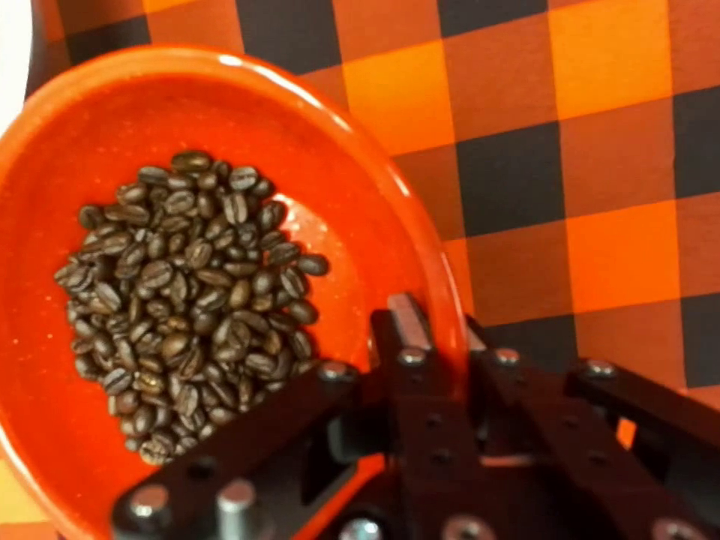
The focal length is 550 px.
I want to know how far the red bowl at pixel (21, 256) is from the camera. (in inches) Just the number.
7.5
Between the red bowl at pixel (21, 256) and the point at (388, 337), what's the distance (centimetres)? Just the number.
13.8
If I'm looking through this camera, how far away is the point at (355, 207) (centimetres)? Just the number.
18.5
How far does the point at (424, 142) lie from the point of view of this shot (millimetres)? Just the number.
234
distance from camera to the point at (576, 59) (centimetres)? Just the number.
22.1
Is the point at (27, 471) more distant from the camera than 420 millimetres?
No.
